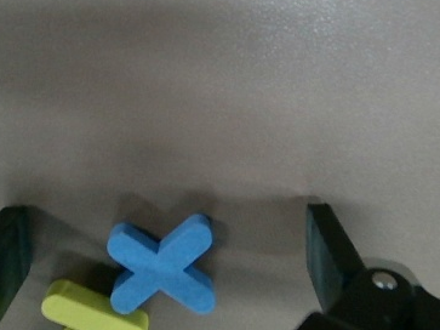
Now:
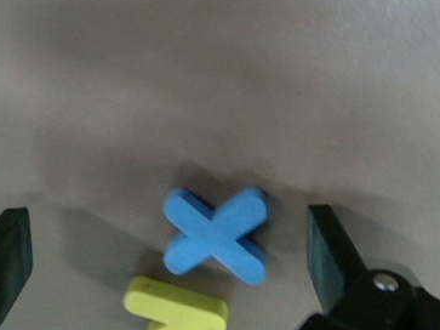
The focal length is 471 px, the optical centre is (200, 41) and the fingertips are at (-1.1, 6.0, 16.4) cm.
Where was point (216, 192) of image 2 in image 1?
[160, 224]
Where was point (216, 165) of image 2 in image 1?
[158, 195]
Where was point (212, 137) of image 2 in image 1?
[153, 167]
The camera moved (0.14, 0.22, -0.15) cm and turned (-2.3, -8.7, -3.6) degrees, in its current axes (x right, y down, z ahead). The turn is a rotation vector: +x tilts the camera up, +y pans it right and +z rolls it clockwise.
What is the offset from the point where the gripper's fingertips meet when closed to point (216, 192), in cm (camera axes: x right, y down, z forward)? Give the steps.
Same point in image 1: (160, 224)
Lens distortion: small
Without the rotation = (160, 224) rotated by (2.3, 8.7, 3.6) degrees = (221, 201)
Disparity in y = 201 − 192 = 9 px, too small to triangulate
Estimated depth ≈ 14.6 cm
Right of the camera = (x − centre x) × depth ÷ focal length = (216 − 200) × 14.6 ÷ 471 = 0.5 cm
Down from the camera = (y − centre y) × depth ÷ focal length = (192 − 41) × 14.6 ÷ 471 = 4.7 cm
Offset = (right, down, depth) − fingertips = (0.5, 4.7, 14.6) − (-1.1, 6.0, 16.4) = (1.6, -1.3, -1.8) cm
Between the fingers? maybe
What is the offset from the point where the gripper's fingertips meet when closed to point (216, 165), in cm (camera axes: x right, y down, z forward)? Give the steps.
Same point in image 1: (158, 195)
Lens distortion: small
Without the rotation = (158, 195) rotated by (2.3, 8.7, 3.6) degrees = (221, 173)
Disparity in y = 173 − 165 = 8 px, too small to triangulate
Estimated depth ≈ 14.5 cm
Right of the camera = (x − centre x) × depth ÷ focal length = (216 − 200) × 14.5 ÷ 471 = 0.5 cm
Down from the camera = (y − centre y) × depth ÷ focal length = (165 − 41) × 14.5 ÷ 471 = 3.8 cm
Offset = (right, down, depth) − fingertips = (0.5, 3.8, 14.5) − (-1.1, 6.0, 16.4) = (1.6, -2.2, -1.9) cm
Between the fingers? no
